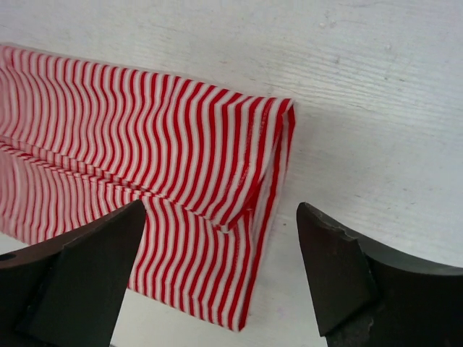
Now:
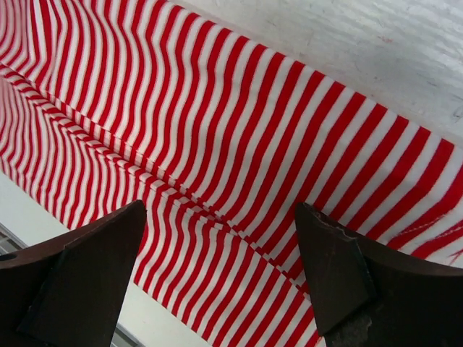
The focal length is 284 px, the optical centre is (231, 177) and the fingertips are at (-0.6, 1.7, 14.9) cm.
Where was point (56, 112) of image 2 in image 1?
[26, 155]
